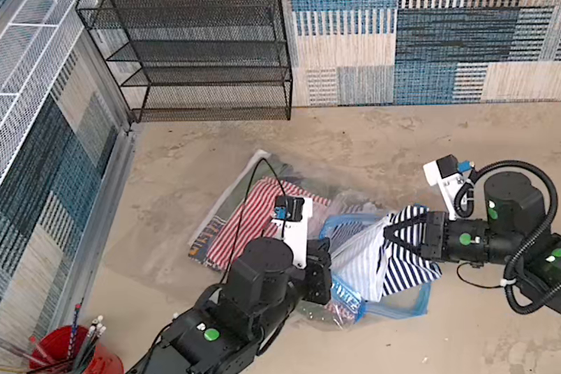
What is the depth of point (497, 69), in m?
1.20
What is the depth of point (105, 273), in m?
0.99
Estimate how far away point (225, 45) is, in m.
1.12
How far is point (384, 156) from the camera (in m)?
1.15
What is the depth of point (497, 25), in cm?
111.2
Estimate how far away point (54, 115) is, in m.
0.99
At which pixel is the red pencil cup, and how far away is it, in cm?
(72, 361), 80.3 cm
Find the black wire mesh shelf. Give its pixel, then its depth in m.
(172, 35), 1.102 m
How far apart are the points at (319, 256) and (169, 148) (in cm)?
62.4
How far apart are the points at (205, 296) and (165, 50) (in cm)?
68.9
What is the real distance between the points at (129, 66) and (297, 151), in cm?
41.4
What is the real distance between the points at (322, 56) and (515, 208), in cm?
66.4
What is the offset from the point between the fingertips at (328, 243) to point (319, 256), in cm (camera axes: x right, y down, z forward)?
-0.7, 0.2, -9.9
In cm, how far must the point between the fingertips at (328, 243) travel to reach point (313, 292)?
10.4
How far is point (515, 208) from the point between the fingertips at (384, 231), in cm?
21.6
